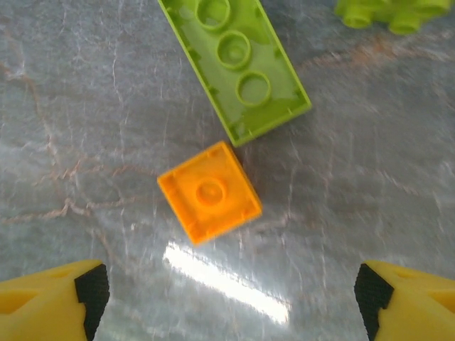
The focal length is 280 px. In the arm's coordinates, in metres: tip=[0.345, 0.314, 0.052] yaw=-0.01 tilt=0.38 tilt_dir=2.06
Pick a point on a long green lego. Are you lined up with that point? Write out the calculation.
Long green lego: at (234, 64)
Spot straight below the gripper: (244, 238)
Offset right in the picture ~ -0.003 m
Offset up in the picture ~ 0.073 m
Picture right, in the arm's axes = (cos(yaw), sin(yaw)) = (cos(-0.01), sin(-0.01)) = (1.000, -0.010)
Picture up, in the arm's axes = (-sin(yaw), cos(yaw)) = (0.010, 1.000)
Move = offset right * picture right + offset up * picture up = -0.003 * (1.000, -0.010) + 0.073 * (0.010, 1.000) = (-0.002, 0.073) m
New position = tip + move = (0.345, 0.314) + (-0.002, 0.073) = (0.343, 0.387) m
Length of the move = sqrt((-0.002)**2 + 0.073**2) = 0.073 m
Lined up (within 0.02 m)? 0.073 >= 0.02, so no
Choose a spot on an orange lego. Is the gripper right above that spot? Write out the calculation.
Orange lego: at (210, 191)
Spot straight below the gripper: (244, 238)
Offset right in the picture ~ -0.012 m
Offset up in the picture ~ 0.024 m
Picture right, in the arm's axes = (cos(yaw), sin(yaw)) = (cos(-0.01), sin(-0.01)) = (1.000, -0.010)
Picture up, in the arm's axes = (-sin(yaw), cos(yaw)) = (0.010, 1.000)
Move = offset right * picture right + offset up * picture up = -0.012 * (1.000, -0.010) + 0.024 * (0.010, 1.000) = (-0.012, 0.024) m
New position = tip + move = (0.345, 0.314) + (-0.012, 0.024) = (0.333, 0.338) m
Length of the move = sqrt((-0.012)**2 + 0.024**2) = 0.027 m
Lined up (within 0.02 m)? 0.027 >= 0.02, so no
